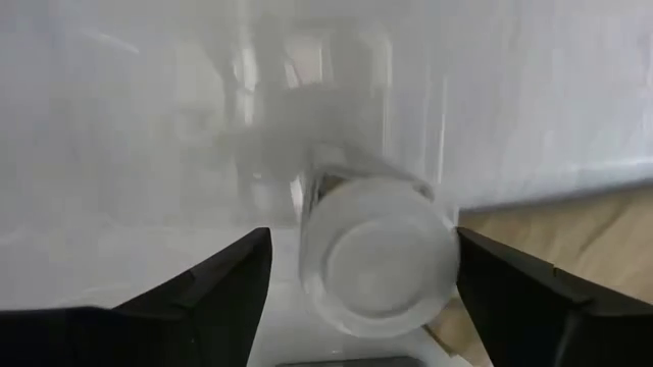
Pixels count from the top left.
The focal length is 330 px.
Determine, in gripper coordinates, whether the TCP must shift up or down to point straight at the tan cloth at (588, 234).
Down
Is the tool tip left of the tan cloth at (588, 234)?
Yes
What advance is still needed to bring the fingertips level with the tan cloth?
~7.3cm
